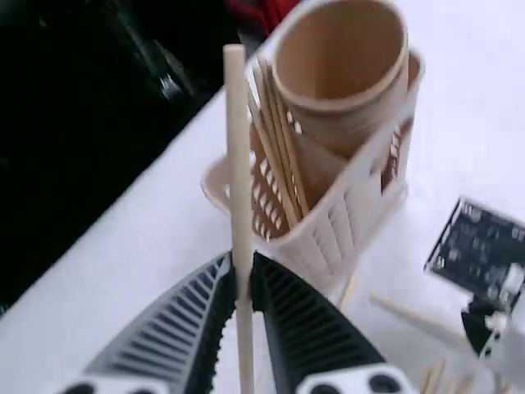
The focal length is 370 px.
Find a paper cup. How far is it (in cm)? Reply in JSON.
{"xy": [341, 59], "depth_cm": 24.5}
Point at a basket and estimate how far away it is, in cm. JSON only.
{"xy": [353, 194], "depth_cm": 26.2}
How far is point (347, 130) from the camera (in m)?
0.22
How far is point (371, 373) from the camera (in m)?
0.08
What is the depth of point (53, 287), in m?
0.44
